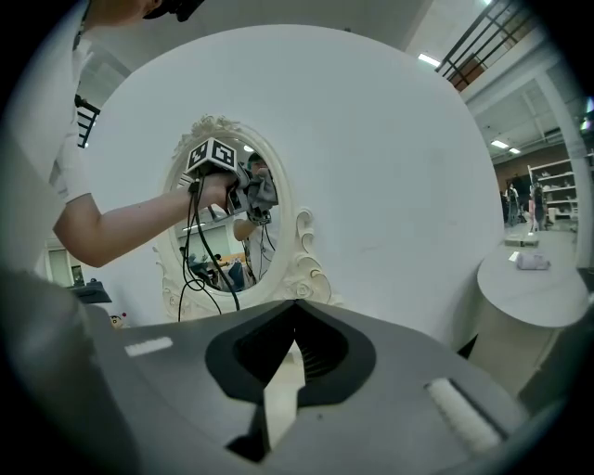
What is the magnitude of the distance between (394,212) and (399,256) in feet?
0.483

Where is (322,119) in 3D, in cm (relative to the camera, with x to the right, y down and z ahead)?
(8.1, -39.2, 39.7)

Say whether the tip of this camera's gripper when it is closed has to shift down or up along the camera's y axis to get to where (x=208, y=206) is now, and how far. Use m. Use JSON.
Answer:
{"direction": "up", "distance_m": 0.108}

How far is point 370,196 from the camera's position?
40.4 cm

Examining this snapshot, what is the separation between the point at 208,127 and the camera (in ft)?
1.234

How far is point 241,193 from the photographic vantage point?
0.968 ft

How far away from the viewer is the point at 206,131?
0.383 meters

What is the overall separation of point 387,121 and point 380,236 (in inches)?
17.84

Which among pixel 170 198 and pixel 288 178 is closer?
pixel 170 198

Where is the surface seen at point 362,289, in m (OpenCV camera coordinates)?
(0.205, 0.181, 0.412)

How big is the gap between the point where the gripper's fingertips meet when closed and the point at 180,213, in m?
0.263

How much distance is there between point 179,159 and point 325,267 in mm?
661

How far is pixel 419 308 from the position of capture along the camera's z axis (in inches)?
16.37

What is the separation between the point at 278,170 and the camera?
38.6 centimetres

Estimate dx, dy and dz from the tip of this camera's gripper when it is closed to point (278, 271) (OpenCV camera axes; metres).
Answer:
(-0.051, 0.057, 0.292)

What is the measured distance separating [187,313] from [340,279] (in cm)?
57.4

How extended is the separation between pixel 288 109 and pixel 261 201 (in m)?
0.349

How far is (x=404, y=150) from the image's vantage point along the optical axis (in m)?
0.403

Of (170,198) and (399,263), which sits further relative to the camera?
(399,263)

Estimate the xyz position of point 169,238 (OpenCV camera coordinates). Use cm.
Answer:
(-49.6, 1.9, 42.5)

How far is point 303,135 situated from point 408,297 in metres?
0.675

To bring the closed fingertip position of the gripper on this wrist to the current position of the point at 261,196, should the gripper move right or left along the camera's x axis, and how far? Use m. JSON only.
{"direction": "left", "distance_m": 0.097}

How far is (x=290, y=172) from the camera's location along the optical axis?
1.300ft

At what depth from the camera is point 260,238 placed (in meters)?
0.449
